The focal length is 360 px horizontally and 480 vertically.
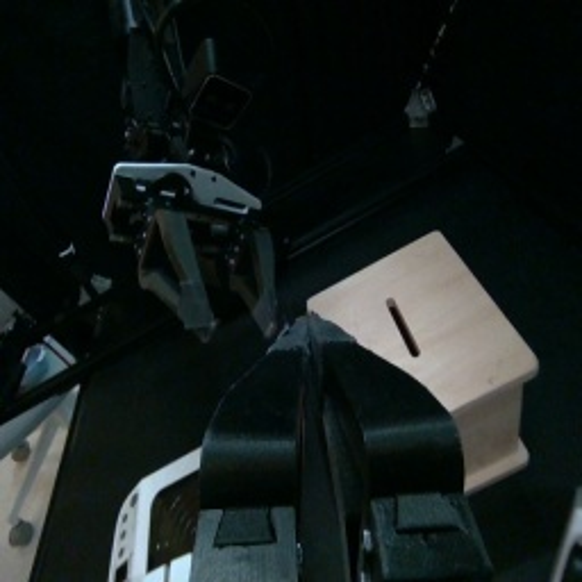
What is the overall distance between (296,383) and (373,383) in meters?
0.020

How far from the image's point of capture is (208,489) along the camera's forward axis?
0.232 feet

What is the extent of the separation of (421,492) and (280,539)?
29mm

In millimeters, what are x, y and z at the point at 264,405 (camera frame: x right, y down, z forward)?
(-6, 20, 84)

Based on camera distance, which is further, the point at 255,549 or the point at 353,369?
the point at 353,369

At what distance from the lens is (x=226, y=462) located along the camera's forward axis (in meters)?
0.071

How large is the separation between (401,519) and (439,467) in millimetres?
11

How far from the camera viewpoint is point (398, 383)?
0.087m

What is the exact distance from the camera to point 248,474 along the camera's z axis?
0.232ft

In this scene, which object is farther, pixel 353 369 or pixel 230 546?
pixel 353 369

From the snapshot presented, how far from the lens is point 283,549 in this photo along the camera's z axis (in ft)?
0.218

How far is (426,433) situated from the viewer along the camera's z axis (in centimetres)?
7.2

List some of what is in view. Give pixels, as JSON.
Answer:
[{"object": "pale slotted box", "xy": [421, 342]}]

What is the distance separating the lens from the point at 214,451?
0.072 metres

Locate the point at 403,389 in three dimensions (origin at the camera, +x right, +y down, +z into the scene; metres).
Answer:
(0.027, 0.017, 0.084)

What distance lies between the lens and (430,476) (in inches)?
2.79

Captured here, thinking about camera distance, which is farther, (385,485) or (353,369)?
(353,369)
